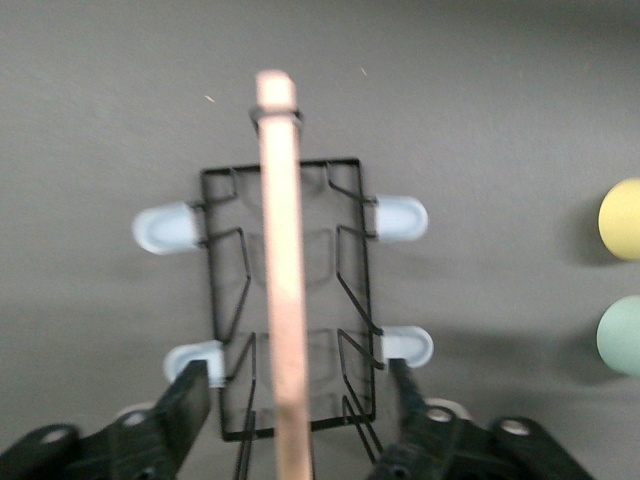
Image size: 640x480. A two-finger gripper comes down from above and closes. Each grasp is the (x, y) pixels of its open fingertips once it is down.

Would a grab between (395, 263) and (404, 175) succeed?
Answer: Yes

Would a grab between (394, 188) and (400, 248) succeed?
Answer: Yes

